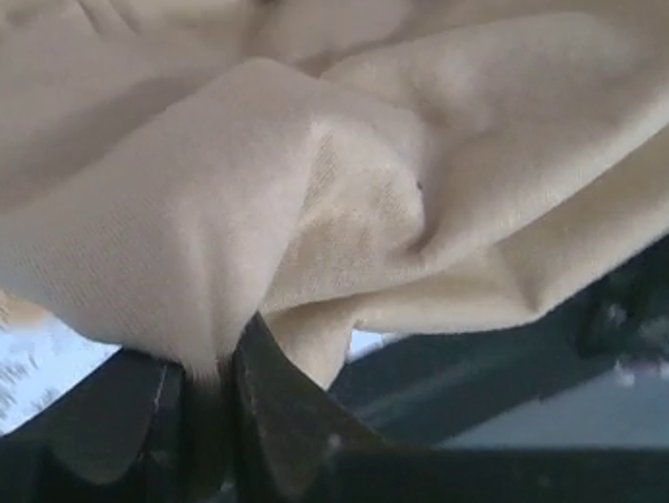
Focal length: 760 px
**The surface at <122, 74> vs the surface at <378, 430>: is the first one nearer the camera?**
Yep.

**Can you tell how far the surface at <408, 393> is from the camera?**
435 millimeters.

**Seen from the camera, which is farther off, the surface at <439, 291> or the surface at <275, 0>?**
The surface at <275, 0>.

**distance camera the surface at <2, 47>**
184 millimeters.

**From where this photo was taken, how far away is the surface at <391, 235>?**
165 millimeters.

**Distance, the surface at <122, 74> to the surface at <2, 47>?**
32 millimeters.

